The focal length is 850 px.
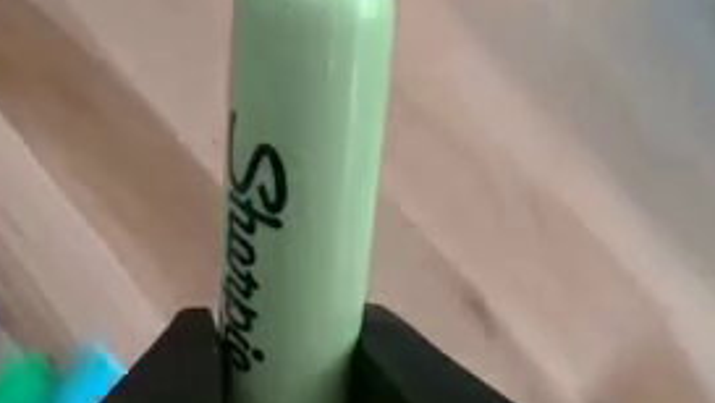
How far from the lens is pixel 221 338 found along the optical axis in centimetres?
9.3

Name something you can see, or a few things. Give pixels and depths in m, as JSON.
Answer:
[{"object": "pale green marker", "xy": [302, 66], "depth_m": 0.081}]

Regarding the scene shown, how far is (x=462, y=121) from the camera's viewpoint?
313 millimetres

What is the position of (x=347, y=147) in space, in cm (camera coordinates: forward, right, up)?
(8.4, -0.1, 0.5)

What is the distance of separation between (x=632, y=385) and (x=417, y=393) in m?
0.237

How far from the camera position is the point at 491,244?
0.304 m

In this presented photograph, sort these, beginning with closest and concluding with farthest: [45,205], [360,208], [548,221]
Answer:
[360,208], [45,205], [548,221]

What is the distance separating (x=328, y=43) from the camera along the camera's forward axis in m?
0.081

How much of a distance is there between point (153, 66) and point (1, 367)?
0.118 metres

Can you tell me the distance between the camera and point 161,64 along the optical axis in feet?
0.988

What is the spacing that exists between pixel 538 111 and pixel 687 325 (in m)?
0.087

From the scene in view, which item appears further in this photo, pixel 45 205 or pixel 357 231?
pixel 45 205

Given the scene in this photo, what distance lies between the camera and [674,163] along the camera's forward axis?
320mm

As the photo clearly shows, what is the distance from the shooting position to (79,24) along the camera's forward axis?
30.0 cm

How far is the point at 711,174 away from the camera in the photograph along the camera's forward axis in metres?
0.321

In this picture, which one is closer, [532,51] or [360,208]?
[360,208]

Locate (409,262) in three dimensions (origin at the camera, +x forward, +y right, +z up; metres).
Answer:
(0.298, 0.016, -0.021)
